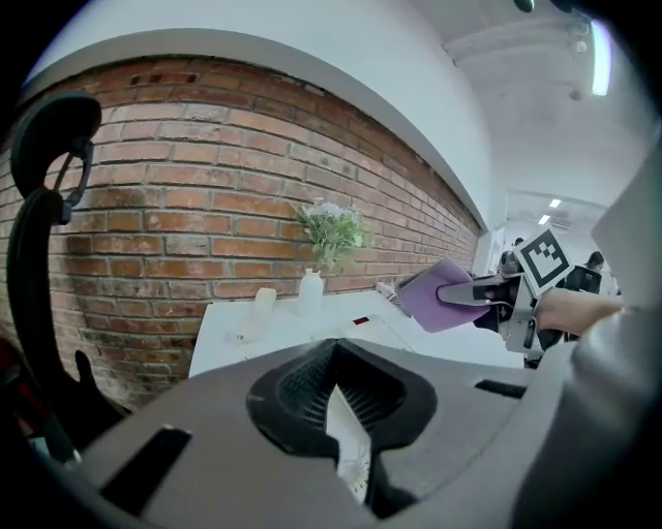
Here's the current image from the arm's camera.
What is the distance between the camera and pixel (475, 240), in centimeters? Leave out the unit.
169.4

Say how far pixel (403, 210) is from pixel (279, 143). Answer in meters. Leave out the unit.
0.601

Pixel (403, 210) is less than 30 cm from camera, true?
no

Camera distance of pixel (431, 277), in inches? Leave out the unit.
9.1

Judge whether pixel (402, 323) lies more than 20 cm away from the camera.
yes

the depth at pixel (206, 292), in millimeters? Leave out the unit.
357

